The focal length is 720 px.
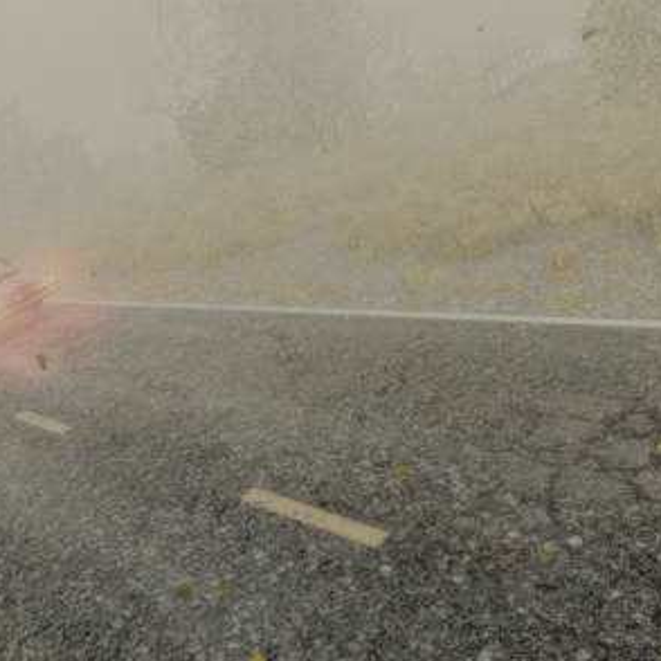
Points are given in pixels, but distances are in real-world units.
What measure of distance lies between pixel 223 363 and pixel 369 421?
3.02m

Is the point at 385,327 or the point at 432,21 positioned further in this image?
the point at 432,21

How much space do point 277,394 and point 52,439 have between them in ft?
9.71

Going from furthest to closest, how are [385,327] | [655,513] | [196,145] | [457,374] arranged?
[196,145], [385,327], [457,374], [655,513]

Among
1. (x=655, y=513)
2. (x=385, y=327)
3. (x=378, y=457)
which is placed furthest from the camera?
(x=385, y=327)

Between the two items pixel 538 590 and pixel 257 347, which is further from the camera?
pixel 257 347

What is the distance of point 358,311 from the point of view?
9753 millimetres

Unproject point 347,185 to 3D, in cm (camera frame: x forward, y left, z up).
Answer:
(1752, -31, 352)

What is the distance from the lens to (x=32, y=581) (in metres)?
5.99

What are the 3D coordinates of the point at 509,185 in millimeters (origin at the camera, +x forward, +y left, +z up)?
(12942, -3011, 2531)

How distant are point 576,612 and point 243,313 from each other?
753 centimetres

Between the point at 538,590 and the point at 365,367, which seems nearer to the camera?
the point at 538,590

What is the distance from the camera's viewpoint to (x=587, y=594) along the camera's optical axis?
14.3 ft

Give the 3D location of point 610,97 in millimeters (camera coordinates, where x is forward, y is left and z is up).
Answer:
(15884, -5744, 4899)

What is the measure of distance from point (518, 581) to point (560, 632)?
0.45 metres

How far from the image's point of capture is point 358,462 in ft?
20.5

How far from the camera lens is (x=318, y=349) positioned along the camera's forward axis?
8.82 m

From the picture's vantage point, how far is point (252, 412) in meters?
7.67

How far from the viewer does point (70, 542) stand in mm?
6344

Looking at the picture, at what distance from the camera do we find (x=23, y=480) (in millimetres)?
7761

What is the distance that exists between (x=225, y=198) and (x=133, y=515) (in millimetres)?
15806

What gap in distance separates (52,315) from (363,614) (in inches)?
462
